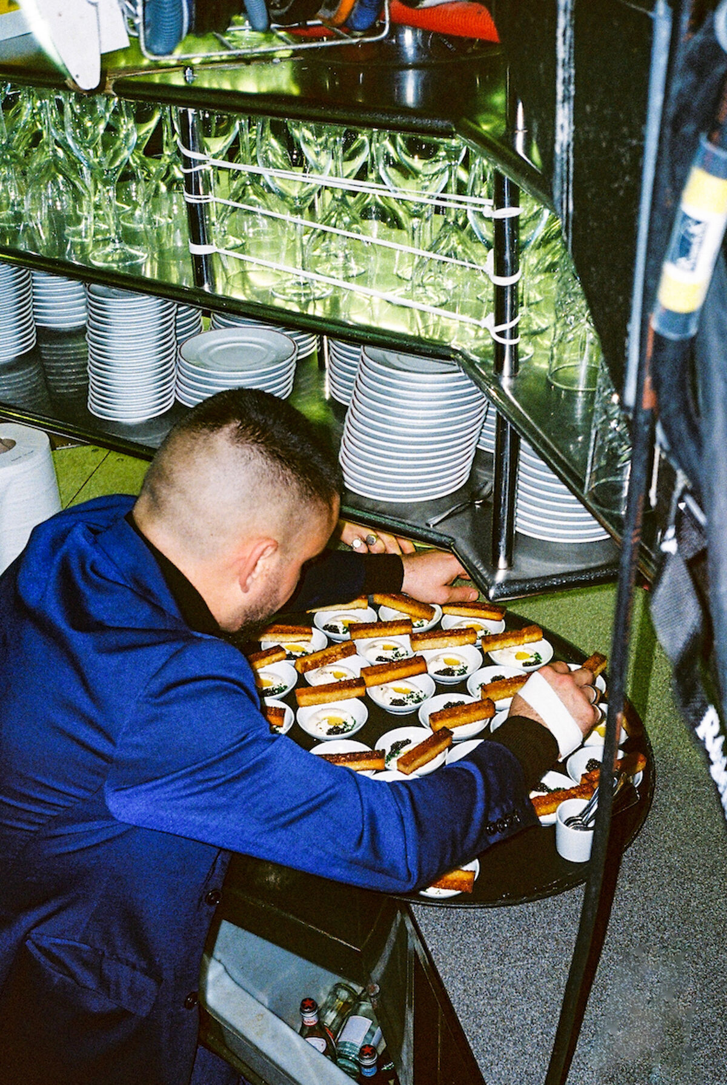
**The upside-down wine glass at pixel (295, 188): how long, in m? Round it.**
~0.2 m

